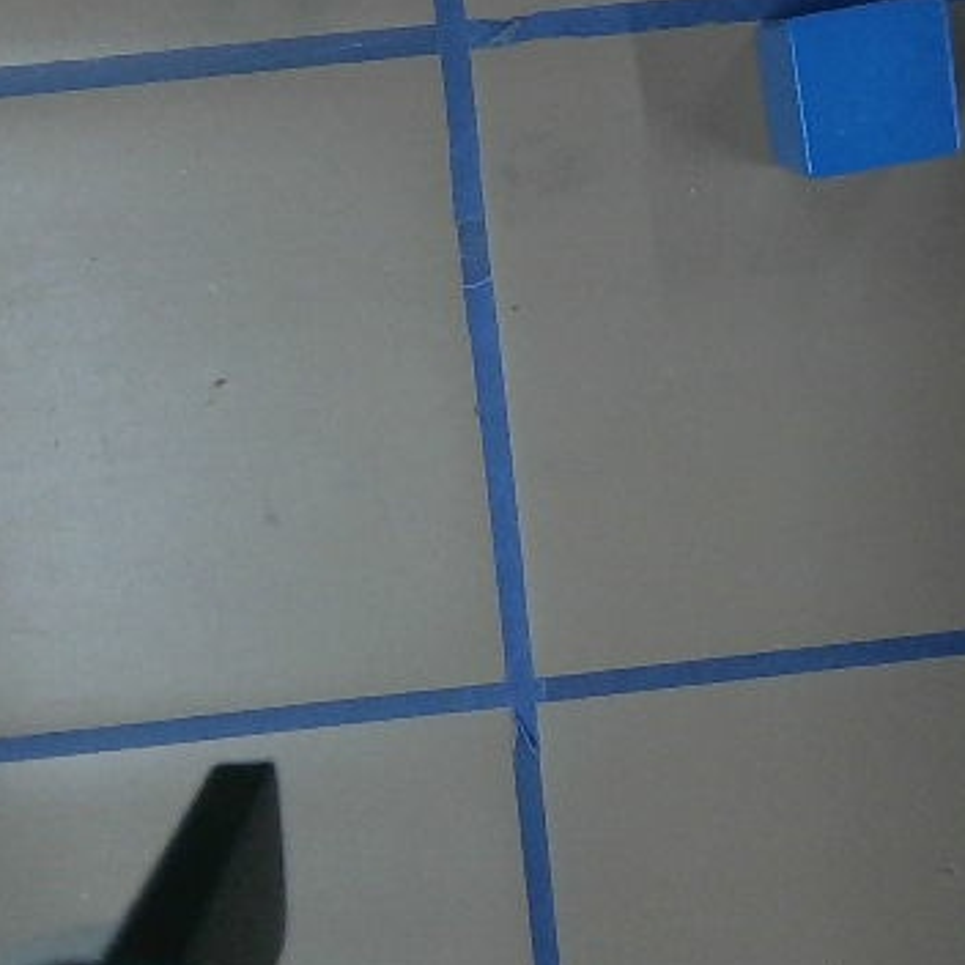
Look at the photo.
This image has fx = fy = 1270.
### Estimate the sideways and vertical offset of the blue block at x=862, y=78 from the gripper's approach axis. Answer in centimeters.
Right by 7.6 centimeters and up by 10.9 centimeters

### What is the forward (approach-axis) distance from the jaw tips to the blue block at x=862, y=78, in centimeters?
23.9 centimeters

